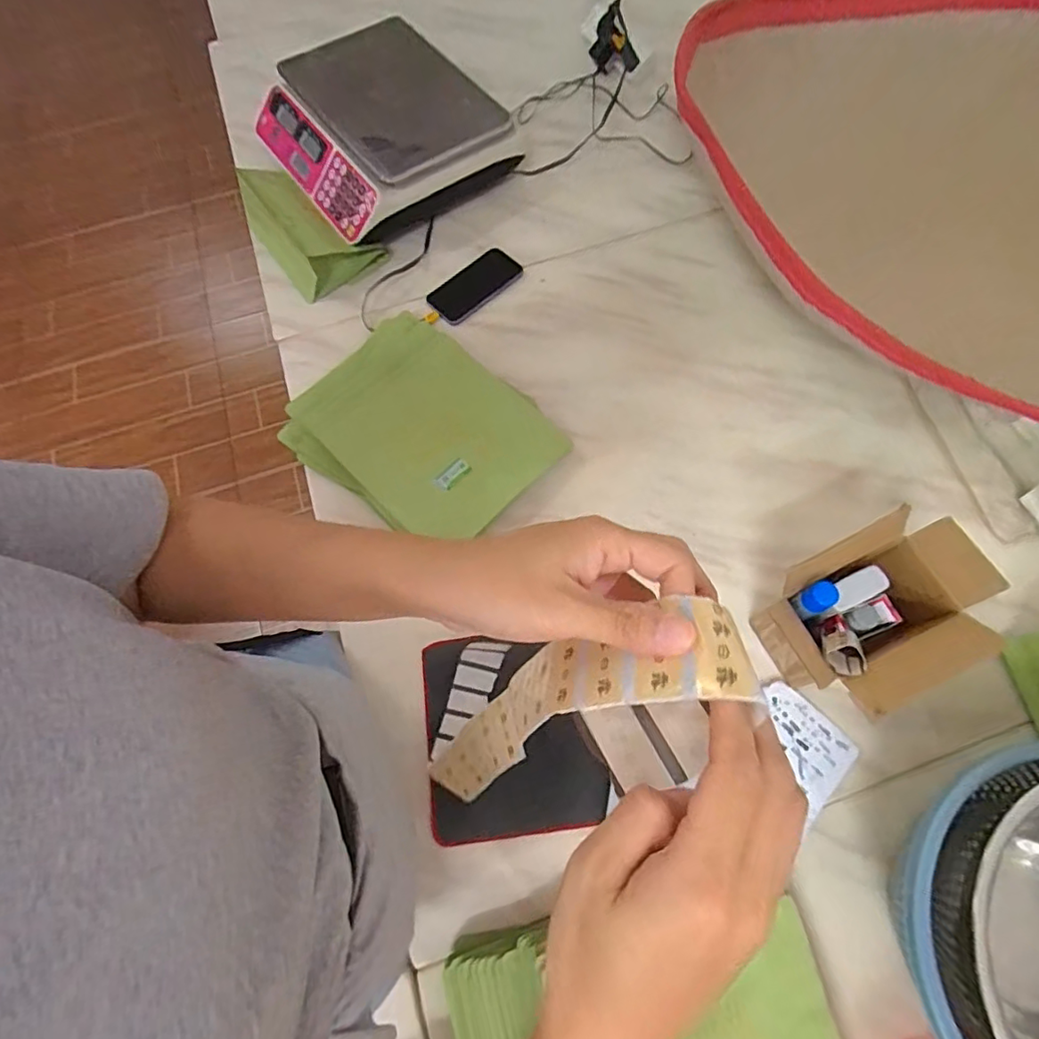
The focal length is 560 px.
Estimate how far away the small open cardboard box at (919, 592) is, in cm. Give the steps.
Edge pixels: (782, 678), (989, 560)
Actual span ≈ 24.2 cm
Apparent span = √((989 - 782)² + (678 - 560)²) = 238 px
Distance = focal length × actual span / apparent span = 560 × 24.2 / 238 = 56.9 cm
